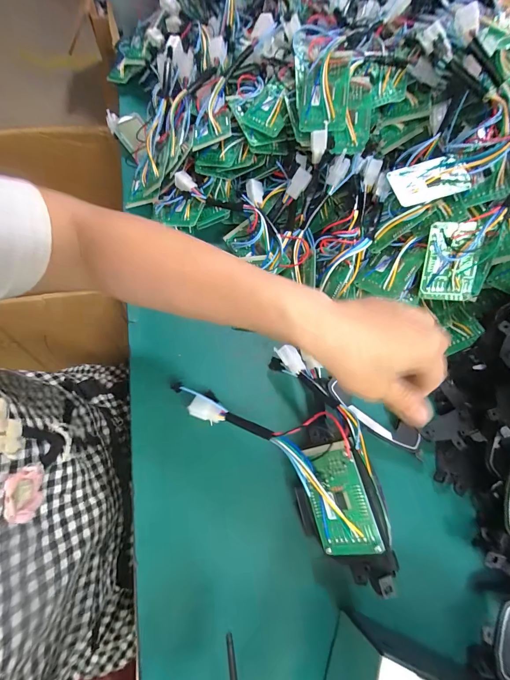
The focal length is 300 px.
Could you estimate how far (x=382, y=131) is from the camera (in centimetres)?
36.2

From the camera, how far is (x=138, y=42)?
1.609 ft

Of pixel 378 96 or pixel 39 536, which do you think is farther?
pixel 378 96

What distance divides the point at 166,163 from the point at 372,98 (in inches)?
9.76

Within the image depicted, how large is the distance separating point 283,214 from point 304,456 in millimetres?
275

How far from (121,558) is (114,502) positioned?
0.09m

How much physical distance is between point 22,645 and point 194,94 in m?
0.56

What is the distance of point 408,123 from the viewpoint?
354 millimetres

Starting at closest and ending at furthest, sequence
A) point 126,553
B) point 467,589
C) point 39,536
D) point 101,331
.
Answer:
point 39,536 → point 467,589 → point 126,553 → point 101,331

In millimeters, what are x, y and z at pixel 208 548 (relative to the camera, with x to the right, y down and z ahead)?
(-43, 193, 281)

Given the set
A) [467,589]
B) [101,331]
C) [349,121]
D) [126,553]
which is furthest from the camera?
[101,331]

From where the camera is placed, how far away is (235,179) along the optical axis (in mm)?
403

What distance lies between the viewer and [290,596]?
0.850 feet

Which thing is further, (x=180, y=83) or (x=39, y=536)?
(x=180, y=83)

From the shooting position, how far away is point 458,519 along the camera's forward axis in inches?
11.17

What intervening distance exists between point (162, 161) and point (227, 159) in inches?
3.45

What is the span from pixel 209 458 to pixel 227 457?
1.9cm

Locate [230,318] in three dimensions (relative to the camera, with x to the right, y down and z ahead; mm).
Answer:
(-18, -16, 226)

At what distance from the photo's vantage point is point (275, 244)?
35.6 cm

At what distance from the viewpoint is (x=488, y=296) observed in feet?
1.16

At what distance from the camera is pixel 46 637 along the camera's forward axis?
22.6cm

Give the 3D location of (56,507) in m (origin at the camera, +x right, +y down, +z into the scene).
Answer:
(-0.161, 0.136, 0.246)

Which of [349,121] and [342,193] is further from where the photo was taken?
[342,193]
